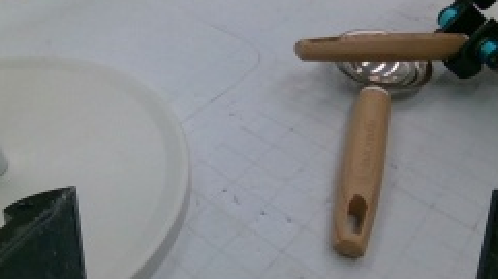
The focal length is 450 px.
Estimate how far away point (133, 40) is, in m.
0.343
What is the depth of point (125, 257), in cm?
20.1
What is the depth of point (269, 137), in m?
0.277
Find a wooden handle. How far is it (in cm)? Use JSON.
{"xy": [362, 174], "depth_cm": 23.7}
